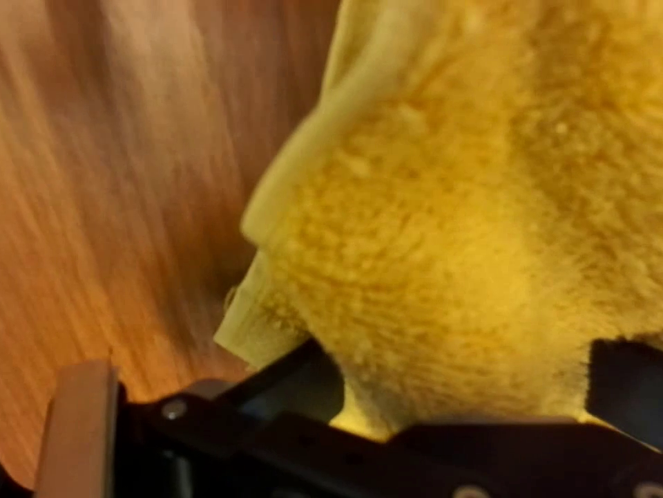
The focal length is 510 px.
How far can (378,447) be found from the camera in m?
0.080

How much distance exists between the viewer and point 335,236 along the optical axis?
0.311 feet

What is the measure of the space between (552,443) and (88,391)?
3.44 inches

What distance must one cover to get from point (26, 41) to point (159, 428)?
75 millimetres

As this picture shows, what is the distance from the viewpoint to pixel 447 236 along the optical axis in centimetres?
9.5

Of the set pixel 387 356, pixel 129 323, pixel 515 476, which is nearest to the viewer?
pixel 515 476

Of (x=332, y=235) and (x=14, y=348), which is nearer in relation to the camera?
(x=332, y=235)

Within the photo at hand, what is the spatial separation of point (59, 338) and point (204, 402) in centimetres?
6.2

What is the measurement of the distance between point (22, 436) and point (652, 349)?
0.604ft

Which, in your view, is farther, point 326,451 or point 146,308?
point 146,308

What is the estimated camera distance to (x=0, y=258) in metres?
0.126

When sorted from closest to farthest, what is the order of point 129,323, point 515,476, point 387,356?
1. point 515,476
2. point 387,356
3. point 129,323

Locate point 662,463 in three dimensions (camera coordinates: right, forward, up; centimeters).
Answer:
(4.9, 7.2, -3.1)

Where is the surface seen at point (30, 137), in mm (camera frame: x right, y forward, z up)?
(-62, 108, 23)

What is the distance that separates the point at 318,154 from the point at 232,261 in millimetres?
45

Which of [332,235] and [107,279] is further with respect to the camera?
[107,279]

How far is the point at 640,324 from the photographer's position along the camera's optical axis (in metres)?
0.105

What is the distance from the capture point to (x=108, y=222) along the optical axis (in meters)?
0.119

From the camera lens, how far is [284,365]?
0.373 ft

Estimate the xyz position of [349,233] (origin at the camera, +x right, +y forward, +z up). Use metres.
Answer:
(0.003, 0.094, 0.003)

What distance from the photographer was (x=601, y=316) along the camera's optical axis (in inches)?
4.21

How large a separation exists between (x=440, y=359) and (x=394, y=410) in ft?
0.060

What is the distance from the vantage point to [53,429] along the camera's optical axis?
0.092 meters
